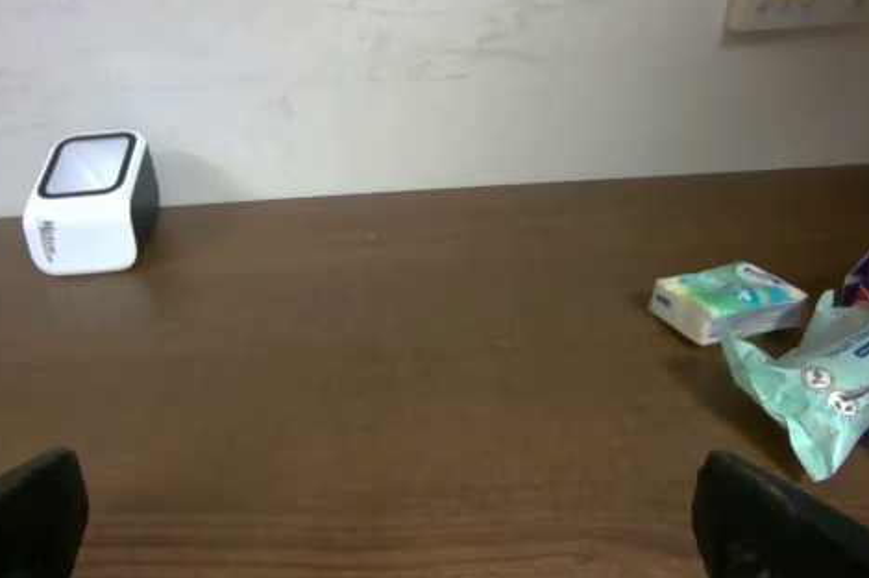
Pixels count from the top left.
Query: Does reaching the crinkled teal pack at (x=864, y=366) mean moving the hand left or right?
Result: right
Query: Along the gripper's pointing direction, would the crinkled teal pack at (x=864, y=366) lie beyond a 10 cm advance?
Result: yes
